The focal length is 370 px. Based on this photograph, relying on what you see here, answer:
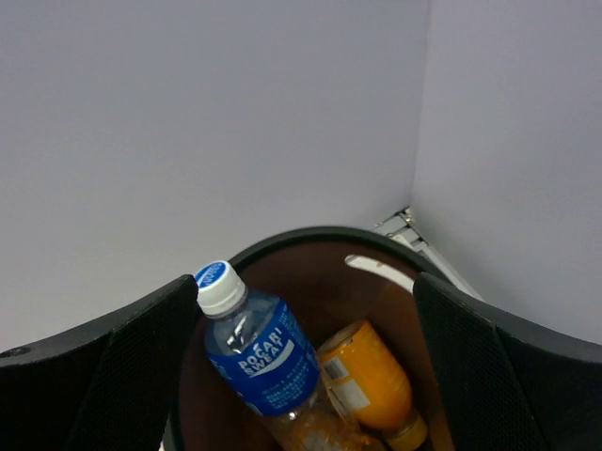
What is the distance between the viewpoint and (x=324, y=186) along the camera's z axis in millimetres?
465

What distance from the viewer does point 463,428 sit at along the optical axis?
0.104 m

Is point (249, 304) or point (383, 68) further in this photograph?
point (383, 68)

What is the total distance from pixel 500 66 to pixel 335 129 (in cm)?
16.9

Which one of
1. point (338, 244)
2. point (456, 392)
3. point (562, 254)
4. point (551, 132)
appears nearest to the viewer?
point (456, 392)

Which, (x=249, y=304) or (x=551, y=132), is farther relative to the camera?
(x=551, y=132)

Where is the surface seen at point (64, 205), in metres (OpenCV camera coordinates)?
(-0.211, -0.023, 0.316)

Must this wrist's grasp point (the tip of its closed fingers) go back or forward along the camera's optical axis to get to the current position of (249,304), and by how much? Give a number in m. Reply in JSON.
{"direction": "forward", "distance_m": 0.089}

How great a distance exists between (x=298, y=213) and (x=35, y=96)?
0.293m

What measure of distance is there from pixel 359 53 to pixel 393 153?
160mm

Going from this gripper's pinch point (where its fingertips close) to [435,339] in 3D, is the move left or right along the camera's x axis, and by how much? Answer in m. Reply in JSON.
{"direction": "right", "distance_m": 0.045}

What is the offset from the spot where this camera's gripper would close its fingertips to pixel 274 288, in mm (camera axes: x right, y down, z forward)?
(-25, 27, 140)

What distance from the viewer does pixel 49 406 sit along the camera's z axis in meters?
0.064

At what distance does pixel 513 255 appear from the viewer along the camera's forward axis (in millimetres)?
430

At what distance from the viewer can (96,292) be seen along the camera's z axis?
1.298 ft

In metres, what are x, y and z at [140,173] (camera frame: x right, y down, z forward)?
(-0.151, -0.052, 0.332)

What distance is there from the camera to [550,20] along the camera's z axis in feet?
0.902

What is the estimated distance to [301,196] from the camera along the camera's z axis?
18.02 inches

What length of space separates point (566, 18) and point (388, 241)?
208 mm

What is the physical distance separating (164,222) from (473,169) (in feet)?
1.145

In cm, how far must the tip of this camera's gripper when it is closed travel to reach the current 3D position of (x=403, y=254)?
11.9

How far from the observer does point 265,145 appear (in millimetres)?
380

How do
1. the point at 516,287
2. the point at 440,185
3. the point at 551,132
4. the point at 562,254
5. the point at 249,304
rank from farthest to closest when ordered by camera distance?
the point at 440,185 → the point at 516,287 → the point at 562,254 → the point at 551,132 → the point at 249,304

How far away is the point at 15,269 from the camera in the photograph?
1.091 ft

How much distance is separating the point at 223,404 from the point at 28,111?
0.249 m

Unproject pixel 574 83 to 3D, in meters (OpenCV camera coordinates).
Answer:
(0.204, -0.114, 0.280)

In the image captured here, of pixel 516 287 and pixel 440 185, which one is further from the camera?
pixel 440 185
